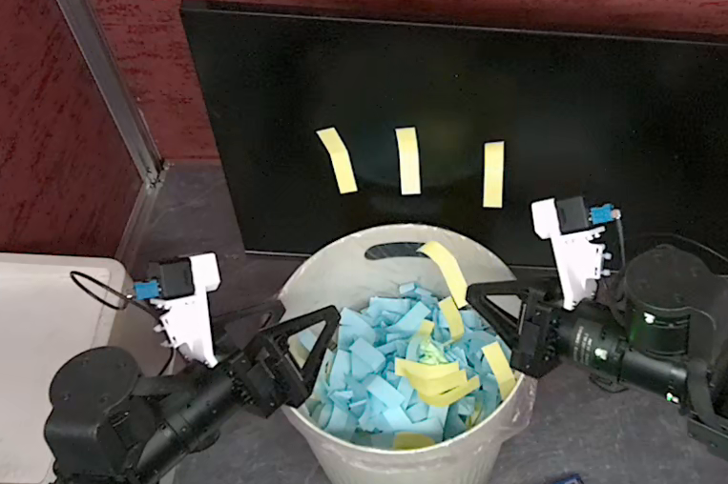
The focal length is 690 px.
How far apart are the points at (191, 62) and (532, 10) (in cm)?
55.4
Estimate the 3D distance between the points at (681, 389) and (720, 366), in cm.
3.9
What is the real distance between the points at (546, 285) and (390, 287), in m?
0.29
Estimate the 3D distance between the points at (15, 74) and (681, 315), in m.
0.88
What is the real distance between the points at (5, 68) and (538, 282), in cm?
74.0
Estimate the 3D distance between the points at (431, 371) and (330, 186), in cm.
22.3
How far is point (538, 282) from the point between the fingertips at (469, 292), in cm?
7.9
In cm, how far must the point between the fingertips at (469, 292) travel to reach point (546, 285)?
8.4
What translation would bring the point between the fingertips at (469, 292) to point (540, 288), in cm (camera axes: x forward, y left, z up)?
-6.3, -5.6, 1.0
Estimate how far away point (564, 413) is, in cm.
93.8
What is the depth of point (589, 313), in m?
0.55
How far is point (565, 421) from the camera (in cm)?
93.6
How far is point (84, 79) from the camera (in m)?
1.07
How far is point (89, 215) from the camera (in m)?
1.08
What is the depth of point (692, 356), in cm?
48.1
